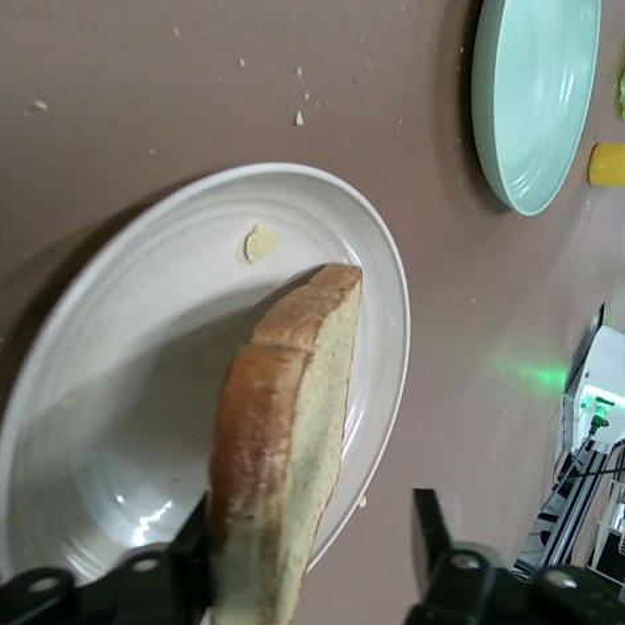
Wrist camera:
Query: In the left-right direction, how far is the slice from the fingers? I need it in inches.
Result: left: 0.3
Query: Which way, and how far, should the hand shift sideways to be centered on the plate near (103, 452)? I need it in inches.
Result: left: 2.9
Query: wrist view, fingers at the plate near (103, 452), up or down?
Result: up
Query: Which way, up or down in its own camera frame, should the end effector shift to point directly at the slice?
Result: up
